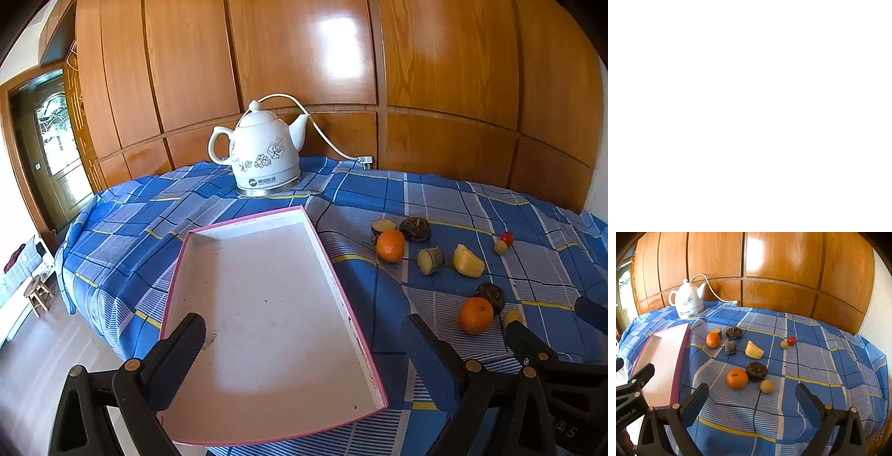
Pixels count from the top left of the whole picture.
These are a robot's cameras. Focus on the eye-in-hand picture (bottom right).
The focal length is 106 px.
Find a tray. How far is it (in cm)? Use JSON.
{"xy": [666, 352], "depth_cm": 25.1}
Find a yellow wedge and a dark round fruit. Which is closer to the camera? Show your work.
Yellow wedge: at (754, 350), depth ≈ 25.2 cm
Dark round fruit: at (756, 370), depth ≈ 20.8 cm
Depths: 20.8 < 25.2
Closer to the camera: dark round fruit
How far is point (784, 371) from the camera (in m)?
0.24
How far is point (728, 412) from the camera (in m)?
0.15
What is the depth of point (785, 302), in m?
0.48
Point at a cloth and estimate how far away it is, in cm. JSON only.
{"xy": [823, 370], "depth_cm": 24.2}
